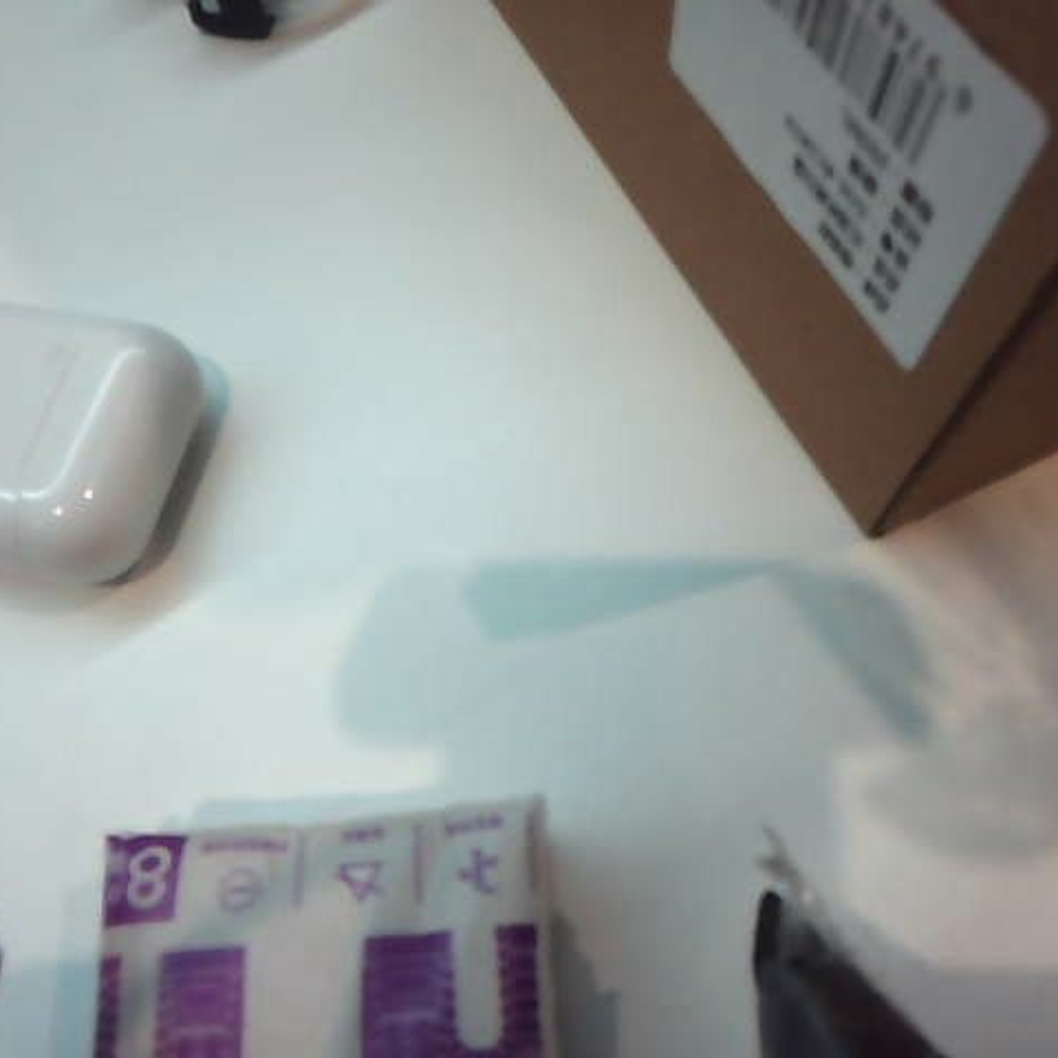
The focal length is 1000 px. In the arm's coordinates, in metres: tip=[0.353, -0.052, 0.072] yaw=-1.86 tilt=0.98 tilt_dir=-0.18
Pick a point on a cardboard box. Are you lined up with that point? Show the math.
Cardboard box: pixel (843, 199)
Spot straight below the gripper: (387, 942)
Error right in the picture ≈ 0.053 m
Error up in the picture ≈ 0.081 m
Picture right, in the arm's axes = (cos(yaw), sin(yaw)) = (cos(-1.86), sin(-1.86)) = (-0.285, -0.958)
Picture up, in the arm's axes = (-sin(yaw), cos(yaw)) = (0.958, -0.285)
Move = error right × picture right + error up × picture up = 0.053 × (-0.285, -0.958) + 0.081 × (0.958, -0.285) = (0.062, -0.074) m
Target = tip + move = (0.353, -0.052) + (0.062, -0.074) = (0.415, -0.126) m
Distance to move = √(0.062² + (-0.074)²) = 0.097 m
Lined up (within 0.02 m)? 0.097 ≥ 0.02, so no
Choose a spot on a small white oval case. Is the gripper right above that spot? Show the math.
Small white oval case: pixel (7, 441)
Spot straight below the gripper: (387, 942)
Error right in the picture ≈ -0.061 m
Error up in the picture ≈ 0.067 m
Picture right, in the arm's axes = (cos(yaw), sin(yaw)) = (cos(-1.86), sin(-1.86)) = (-0.285, -0.958)
Picture up, in the arm's axes = (-sin(yaw), cos(yaw)) = (0.958, -0.285)
Move = error right × picture right + error up × picture up = -0.061 × (-0.285, -0.958) + 0.067 × (0.958, -0.285) = (0.082, 0.039) m
Target = tip + move = (0.353, -0.052) + (0.082, 0.039) = (0.435, -0.013) m
Distance to move = √(0.082² + 0.039²) = 0.091 m
Lined up (within 0.02 m)? 0.091 ≥ 0.02, so no
